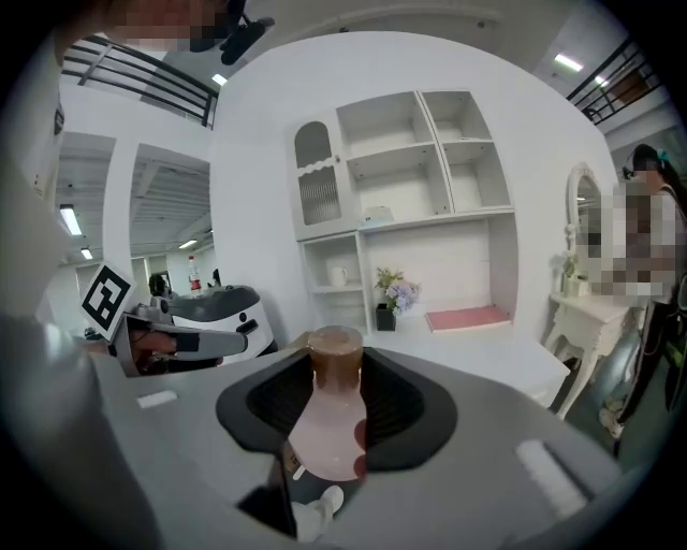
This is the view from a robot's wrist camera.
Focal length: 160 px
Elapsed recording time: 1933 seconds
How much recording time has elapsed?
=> The elapsed recording time is 1933 seconds.
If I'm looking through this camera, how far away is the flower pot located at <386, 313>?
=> Looks like 83 cm.
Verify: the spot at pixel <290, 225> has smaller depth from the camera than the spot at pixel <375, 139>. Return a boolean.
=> false
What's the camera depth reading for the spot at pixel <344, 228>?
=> That's 73 cm.
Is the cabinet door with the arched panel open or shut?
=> Open
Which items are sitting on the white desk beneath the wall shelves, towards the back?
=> Flowers in a dark pot, a flat pink item
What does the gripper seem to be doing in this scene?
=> It seems to be holding a bottle-like object with a brownish top near a white desk and shelving unit.
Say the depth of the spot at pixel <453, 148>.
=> I'd estimate 59 cm.
